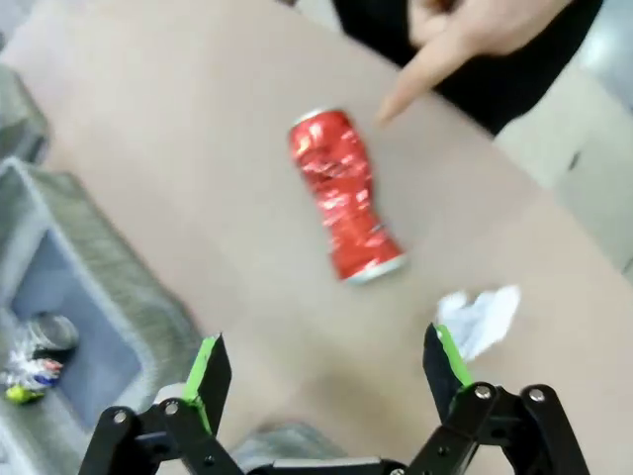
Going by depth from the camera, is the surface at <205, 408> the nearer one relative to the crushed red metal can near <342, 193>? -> yes
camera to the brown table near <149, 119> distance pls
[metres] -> ~0.33 metres
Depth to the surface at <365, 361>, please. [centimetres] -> ~27 centimetres
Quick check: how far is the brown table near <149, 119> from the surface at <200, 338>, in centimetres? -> ~23 centimetres
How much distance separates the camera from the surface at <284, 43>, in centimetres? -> ~32 centimetres
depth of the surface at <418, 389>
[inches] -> ~10 inches
